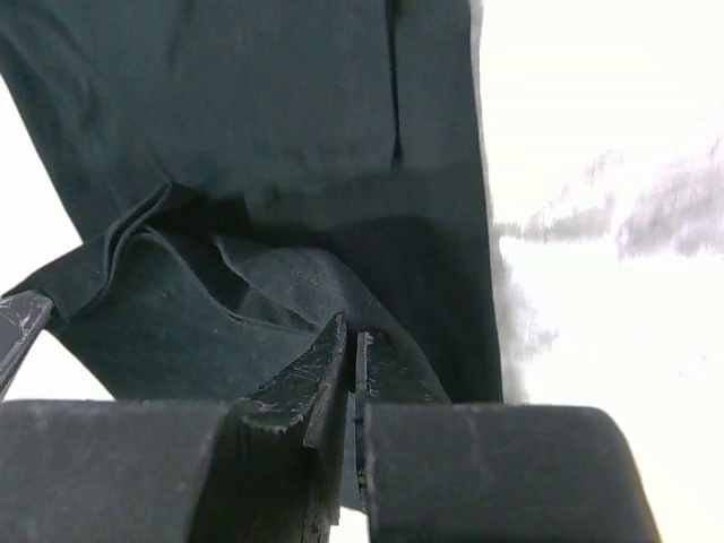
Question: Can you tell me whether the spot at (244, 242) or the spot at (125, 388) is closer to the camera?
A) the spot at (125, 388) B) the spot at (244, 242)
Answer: B) the spot at (244, 242)

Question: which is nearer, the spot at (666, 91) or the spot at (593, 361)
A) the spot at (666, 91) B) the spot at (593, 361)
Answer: A) the spot at (666, 91)

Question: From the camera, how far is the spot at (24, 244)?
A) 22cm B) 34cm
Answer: B) 34cm

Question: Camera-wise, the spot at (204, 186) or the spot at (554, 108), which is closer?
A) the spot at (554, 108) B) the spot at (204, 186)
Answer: A) the spot at (554, 108)

